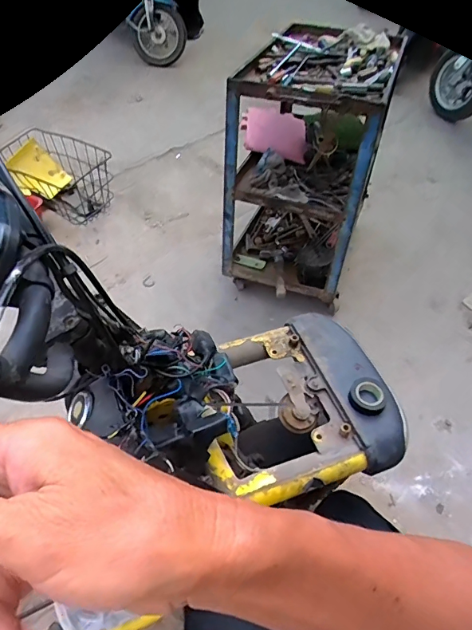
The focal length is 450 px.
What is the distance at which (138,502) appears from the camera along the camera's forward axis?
7.14 inches

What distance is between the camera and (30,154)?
1.676m

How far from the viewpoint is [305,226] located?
61.35 inches

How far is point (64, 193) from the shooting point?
1753 millimetres

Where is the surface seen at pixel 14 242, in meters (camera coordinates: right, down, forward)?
(-0.151, -0.049, 0.304)

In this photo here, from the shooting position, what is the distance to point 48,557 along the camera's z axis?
161 mm

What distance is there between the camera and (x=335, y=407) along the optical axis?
0.651 meters

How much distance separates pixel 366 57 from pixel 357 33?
0.320 ft

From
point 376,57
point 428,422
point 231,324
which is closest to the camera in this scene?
point 376,57

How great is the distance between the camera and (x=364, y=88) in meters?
0.991

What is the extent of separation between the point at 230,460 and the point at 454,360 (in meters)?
1.022

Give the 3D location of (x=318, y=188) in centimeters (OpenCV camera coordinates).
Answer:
(22.3, -34.1, 120.3)

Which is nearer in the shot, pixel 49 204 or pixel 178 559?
pixel 178 559

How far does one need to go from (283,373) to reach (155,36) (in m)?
1.996

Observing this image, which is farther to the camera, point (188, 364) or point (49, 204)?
point (49, 204)

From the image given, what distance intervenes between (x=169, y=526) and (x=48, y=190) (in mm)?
1628

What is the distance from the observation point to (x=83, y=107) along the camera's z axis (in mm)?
2012

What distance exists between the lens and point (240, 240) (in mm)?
1535

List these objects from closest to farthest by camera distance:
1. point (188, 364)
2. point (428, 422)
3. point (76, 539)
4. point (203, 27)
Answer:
point (76, 539) < point (188, 364) < point (428, 422) < point (203, 27)

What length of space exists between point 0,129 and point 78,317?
1946mm

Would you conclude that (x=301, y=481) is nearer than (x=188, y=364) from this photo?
No

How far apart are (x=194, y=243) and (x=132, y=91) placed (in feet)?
2.867

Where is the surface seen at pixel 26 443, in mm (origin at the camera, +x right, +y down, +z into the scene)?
(-89, 55, 189)
